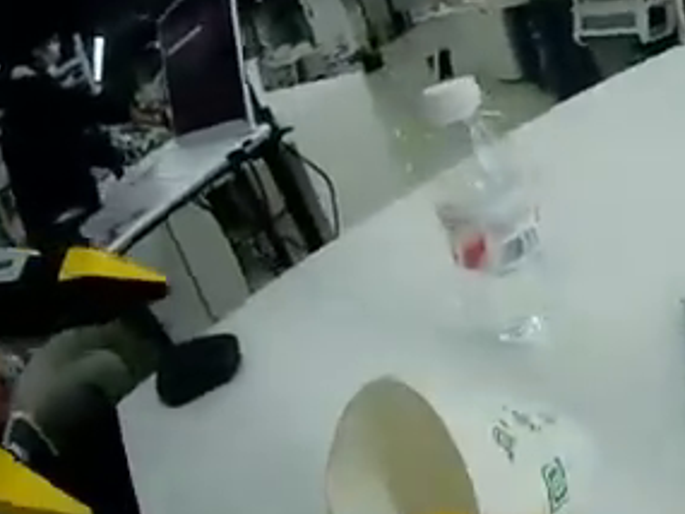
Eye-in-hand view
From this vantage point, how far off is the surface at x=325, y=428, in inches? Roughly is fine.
13 in, roughly.
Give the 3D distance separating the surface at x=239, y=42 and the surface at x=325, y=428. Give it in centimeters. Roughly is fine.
Around 47 cm, point to point.
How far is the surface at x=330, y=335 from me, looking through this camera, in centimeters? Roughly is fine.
Estimated at 44 cm.
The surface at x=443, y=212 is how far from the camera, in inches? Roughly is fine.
12 in from the camera.
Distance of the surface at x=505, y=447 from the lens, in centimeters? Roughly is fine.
Roughly 13 cm from the viewpoint.
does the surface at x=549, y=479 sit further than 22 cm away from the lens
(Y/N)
N.
